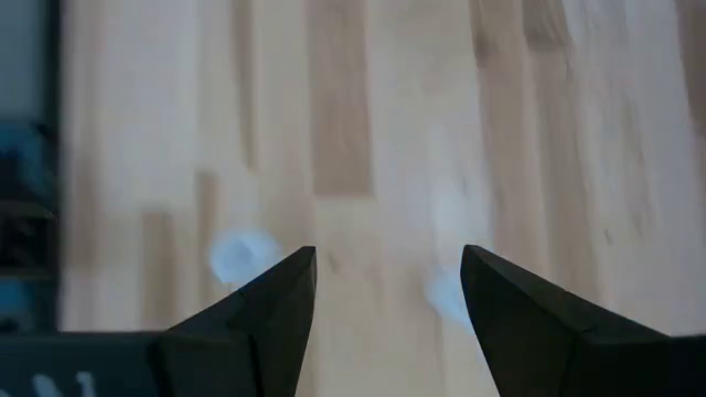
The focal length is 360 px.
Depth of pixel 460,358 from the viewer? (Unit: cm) 26.5 centimeters
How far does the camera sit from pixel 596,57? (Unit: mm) 293 millimeters
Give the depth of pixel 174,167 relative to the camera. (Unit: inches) 10.8 inches
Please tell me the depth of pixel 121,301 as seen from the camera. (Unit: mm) 263 millimeters
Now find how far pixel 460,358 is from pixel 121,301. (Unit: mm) 254 millimeters
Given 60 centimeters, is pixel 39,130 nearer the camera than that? yes
